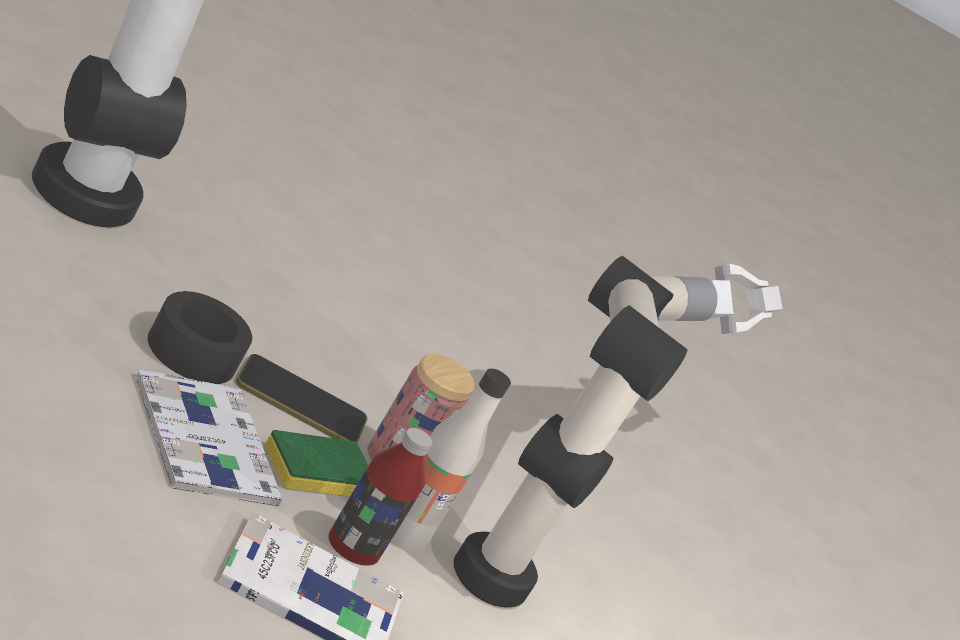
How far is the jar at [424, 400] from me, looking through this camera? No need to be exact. I'd estimate 252 centimetres.
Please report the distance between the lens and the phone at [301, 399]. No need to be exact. Roughly 261 centimetres from the viewpoint.
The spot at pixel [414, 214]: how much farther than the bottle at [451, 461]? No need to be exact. 75 centimetres.
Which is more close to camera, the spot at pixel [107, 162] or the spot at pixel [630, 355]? The spot at pixel [630, 355] is closer to the camera.
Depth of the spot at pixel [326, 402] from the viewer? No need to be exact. 263 centimetres, roughly.
